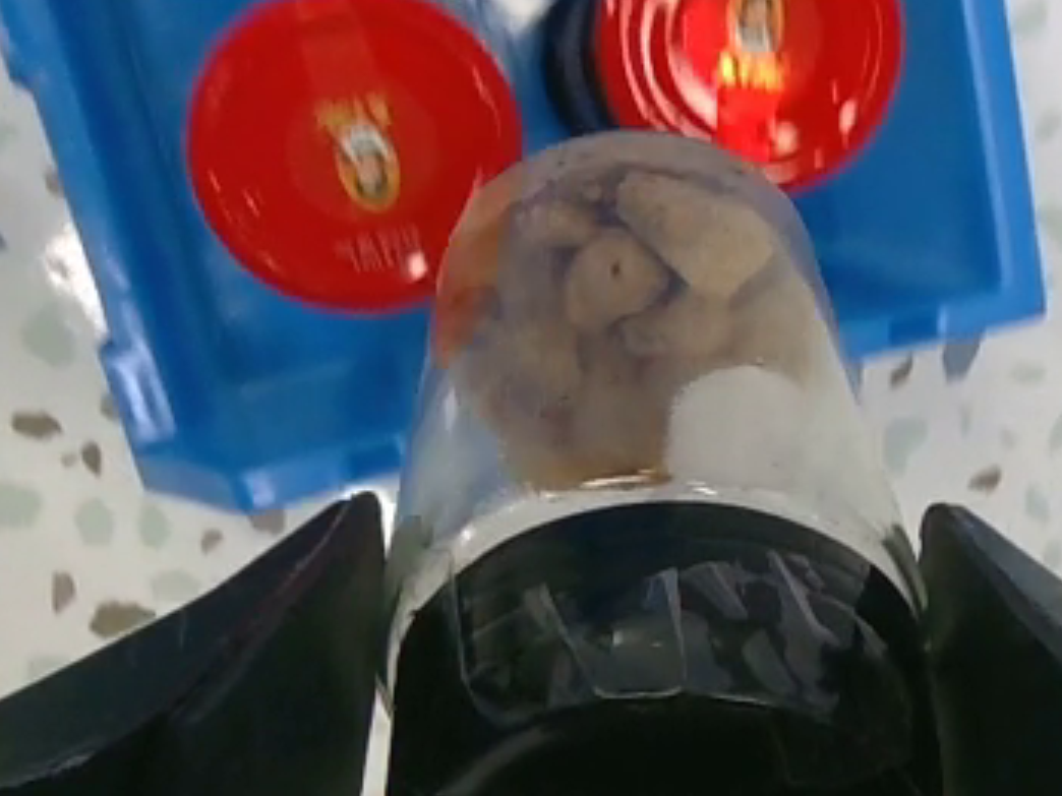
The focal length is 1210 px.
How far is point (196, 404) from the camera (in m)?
0.336
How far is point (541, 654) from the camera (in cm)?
11.2
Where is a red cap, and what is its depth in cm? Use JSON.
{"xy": [349, 111], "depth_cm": 23.8}
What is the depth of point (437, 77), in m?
0.239
